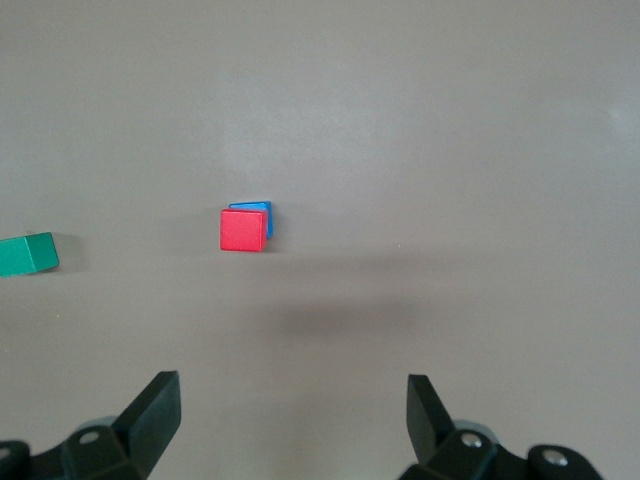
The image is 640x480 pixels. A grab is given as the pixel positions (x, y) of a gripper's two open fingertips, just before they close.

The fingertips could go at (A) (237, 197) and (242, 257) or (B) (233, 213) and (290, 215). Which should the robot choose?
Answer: A

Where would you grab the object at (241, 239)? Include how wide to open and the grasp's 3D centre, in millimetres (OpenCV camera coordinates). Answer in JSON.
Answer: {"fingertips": [[218, 227], [275, 228]], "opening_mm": 72, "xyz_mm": [-95, -17, 486]}

